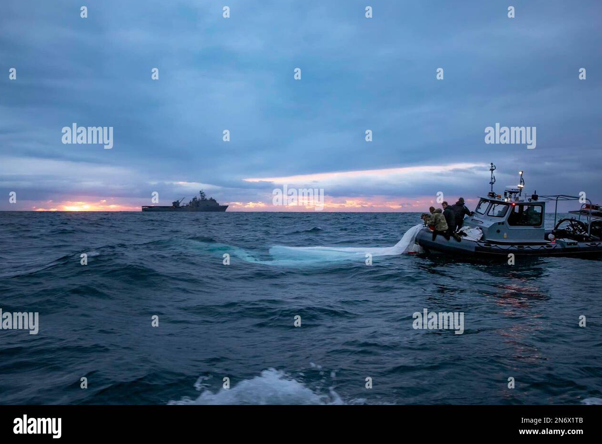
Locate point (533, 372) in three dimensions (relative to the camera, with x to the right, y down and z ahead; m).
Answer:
(4.35, 2.81, 7.22)

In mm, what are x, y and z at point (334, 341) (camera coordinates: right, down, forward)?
(776, 2767, 8947)

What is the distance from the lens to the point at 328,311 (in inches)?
452

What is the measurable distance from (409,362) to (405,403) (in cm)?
163

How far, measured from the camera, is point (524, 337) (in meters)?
9.21

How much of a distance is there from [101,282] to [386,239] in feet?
87.9

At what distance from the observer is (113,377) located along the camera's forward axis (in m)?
6.85

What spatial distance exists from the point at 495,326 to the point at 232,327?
684 cm

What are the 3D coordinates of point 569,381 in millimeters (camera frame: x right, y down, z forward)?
(4775, 2836, 6884)

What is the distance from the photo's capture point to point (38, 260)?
797 inches

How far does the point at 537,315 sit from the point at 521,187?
1215cm

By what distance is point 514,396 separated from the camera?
20.7ft

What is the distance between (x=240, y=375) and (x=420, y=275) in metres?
12.2

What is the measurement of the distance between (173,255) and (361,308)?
45.7 ft

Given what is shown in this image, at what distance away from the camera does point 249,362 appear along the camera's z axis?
7.66m

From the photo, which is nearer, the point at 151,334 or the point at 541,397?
the point at 541,397

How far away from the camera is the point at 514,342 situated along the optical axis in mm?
8869

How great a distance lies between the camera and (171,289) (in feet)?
46.9
